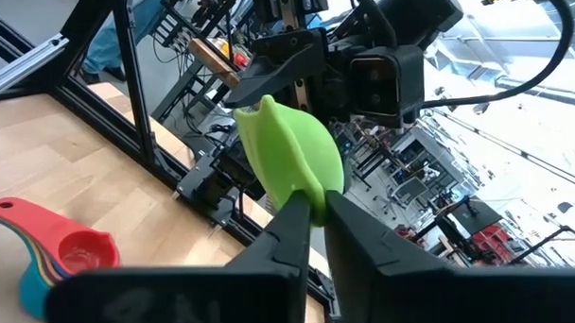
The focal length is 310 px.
How far away from the viewer does the point at (335, 55) sit (meters)? Digits only.
0.22
I need to know which of the point at (494, 230) and the point at (429, 164) is farther from the camera.
point at (429, 164)
What depth does the camera see the point at (444, 177) at (meters)? Digits only.
5.01
What's the straight distance from the point at (494, 230) over to the point at (444, 177) (meters)? Digits only.
1.52
depth check: the point at (211, 107) beyond the point at (475, 130)?
No.
